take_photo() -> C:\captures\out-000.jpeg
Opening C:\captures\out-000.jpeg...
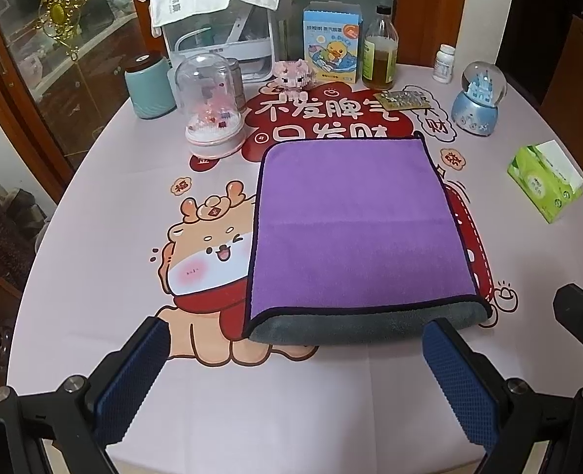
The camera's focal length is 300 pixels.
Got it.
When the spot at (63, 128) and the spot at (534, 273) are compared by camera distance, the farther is the spot at (63, 128).
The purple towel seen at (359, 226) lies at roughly 40 cm from the camera.
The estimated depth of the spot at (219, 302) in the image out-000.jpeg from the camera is 35 cm.
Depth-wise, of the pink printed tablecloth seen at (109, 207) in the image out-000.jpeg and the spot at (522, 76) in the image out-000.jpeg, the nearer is the pink printed tablecloth seen at (109, 207) in the image out-000.jpeg.
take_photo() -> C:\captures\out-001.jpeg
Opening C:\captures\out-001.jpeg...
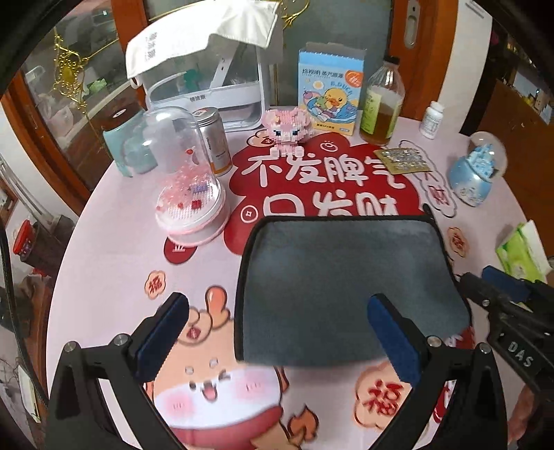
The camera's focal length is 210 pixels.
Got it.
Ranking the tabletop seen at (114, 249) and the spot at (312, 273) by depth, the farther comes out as the tabletop seen at (114, 249).
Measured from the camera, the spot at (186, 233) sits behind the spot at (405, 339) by 18 cm.
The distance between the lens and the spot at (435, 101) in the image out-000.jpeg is 59 cm.
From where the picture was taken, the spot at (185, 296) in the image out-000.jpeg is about 36 cm away.
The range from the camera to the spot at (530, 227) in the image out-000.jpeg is 39 cm.
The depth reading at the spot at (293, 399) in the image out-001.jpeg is 18 cm.
